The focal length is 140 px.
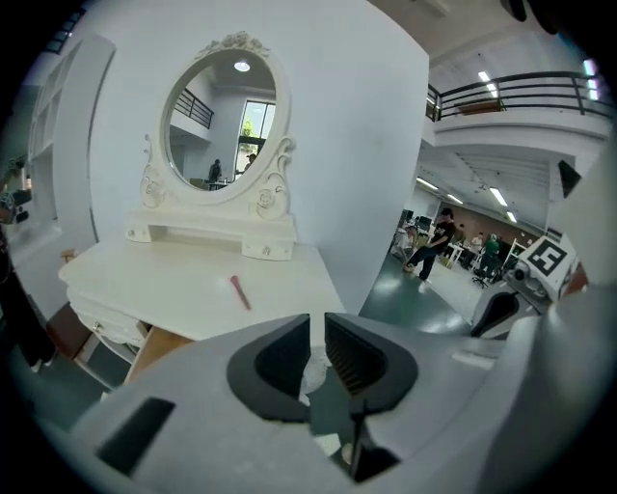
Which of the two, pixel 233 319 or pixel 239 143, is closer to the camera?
pixel 233 319

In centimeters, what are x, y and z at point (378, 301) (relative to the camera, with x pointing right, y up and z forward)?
(77.7, -63.2, 156.1)

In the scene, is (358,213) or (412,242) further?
(412,242)

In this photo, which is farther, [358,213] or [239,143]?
[358,213]

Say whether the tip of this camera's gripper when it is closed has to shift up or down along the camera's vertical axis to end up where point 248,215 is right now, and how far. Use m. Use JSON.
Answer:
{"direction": "up", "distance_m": 0.178}

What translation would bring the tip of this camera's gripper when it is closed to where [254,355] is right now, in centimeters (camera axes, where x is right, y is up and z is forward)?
(-3.5, 0.2, -5.3)

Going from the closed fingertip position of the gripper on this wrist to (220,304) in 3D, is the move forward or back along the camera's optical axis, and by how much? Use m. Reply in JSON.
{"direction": "forward", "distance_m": 0.183}

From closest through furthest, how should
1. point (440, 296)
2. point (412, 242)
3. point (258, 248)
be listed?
point (258, 248)
point (440, 296)
point (412, 242)

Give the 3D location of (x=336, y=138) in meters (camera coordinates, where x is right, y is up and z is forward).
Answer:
(0.101, 0.439, 0.502)

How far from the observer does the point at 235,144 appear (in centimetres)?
45.3

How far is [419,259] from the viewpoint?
7.577 feet

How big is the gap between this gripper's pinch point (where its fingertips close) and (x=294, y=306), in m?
0.254

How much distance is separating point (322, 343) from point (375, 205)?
2.031 feet

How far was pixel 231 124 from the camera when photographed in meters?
0.418

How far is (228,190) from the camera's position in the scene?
1.559 ft

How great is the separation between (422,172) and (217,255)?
460.5 centimetres

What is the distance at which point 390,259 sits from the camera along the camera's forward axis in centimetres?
277.6

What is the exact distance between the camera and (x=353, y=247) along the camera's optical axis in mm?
724

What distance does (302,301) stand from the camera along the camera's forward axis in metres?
0.361

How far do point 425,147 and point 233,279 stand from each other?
361.7 cm

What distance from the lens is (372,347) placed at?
56 mm

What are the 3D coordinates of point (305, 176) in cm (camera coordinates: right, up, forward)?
(-2.7, 28.7, 55.0)

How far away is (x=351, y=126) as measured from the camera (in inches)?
19.12

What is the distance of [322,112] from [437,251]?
9.544ft

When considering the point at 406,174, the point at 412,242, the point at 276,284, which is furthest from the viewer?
the point at 412,242

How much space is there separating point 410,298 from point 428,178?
3.426 meters

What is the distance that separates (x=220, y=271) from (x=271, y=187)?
0.341 metres
